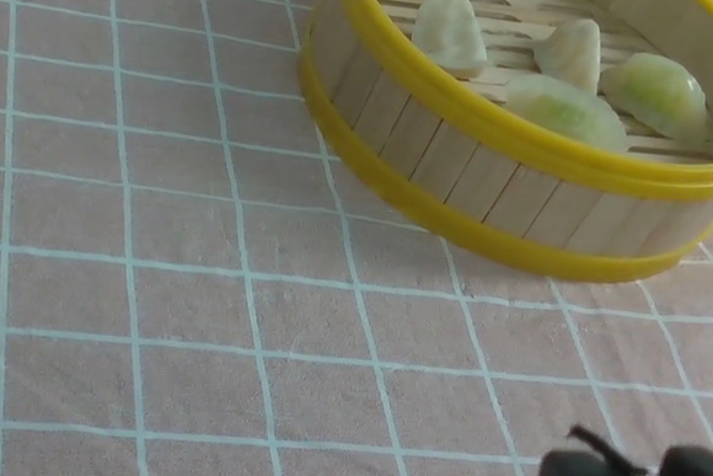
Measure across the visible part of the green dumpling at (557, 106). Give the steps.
True size ≈ 5.8 cm
Edges: (507, 85), (626, 135)
Size in the image = √((626 - 507)² + (135 - 85)²) = 129 px
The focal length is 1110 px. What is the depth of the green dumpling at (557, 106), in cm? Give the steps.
Distance from the camera = focal length · true size / size in the image = 1110 · 5.8 / 129 = 49.9 cm
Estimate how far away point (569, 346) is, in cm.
48.2
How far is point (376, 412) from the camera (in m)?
0.425
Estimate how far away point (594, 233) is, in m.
0.484
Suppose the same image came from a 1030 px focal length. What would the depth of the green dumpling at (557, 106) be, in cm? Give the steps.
Distance from the camera = focal length · true size / size in the image = 1030 · 5.8 / 129 = 46.3 cm
